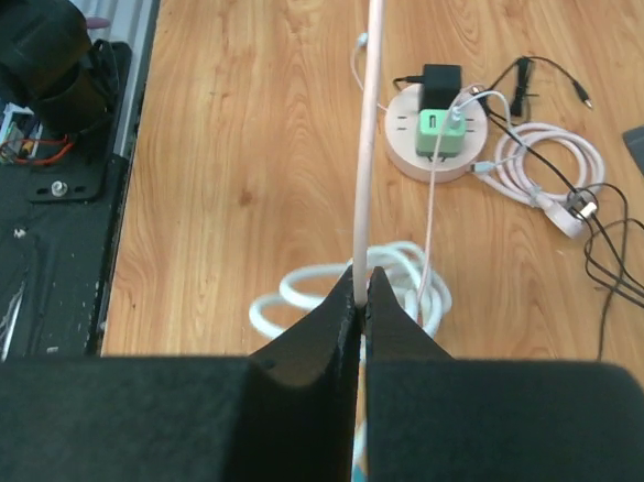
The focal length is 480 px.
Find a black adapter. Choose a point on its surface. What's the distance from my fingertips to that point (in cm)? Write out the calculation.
Where the fingertips would meet: pixel (366, 277), depth ≈ 14.9 cm
Black adapter: pixel (439, 90), depth ≈ 42.0 cm
Ahead = object depth − fingertip depth = 42.0 − 14.9 = 27.1 cm
Right of the fingertips ≈ 5.4 cm
Down from the fingertips ≈ -13.0 cm
Distance = √(ahead² + right² + down²) = √(27.1² + 5.4² + (-13.0)²) = 30.5 cm
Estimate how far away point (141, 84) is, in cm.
52.8
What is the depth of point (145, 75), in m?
0.54
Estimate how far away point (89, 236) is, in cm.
43.5
